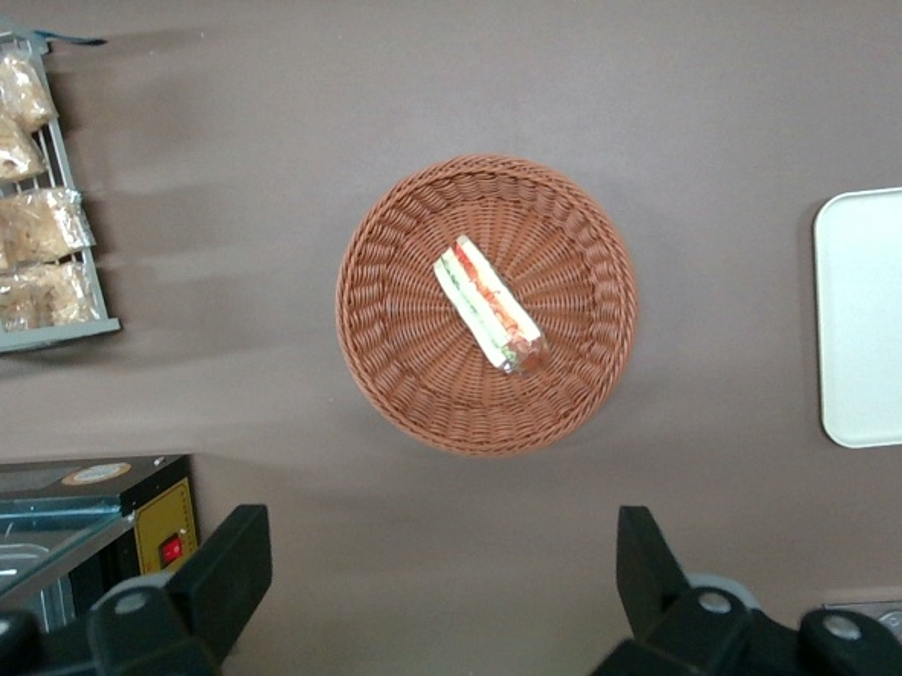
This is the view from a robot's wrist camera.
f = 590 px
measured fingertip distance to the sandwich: 39.0cm.
